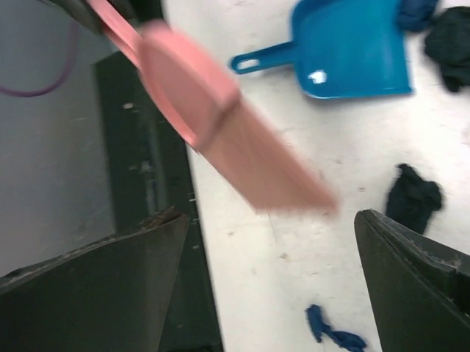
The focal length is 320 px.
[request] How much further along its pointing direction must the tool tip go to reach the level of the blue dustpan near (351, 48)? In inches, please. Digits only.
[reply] 9
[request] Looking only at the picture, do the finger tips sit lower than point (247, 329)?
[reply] no
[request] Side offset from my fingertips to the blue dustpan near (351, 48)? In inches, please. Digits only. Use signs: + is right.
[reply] 3
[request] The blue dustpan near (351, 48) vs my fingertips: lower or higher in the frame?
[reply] higher
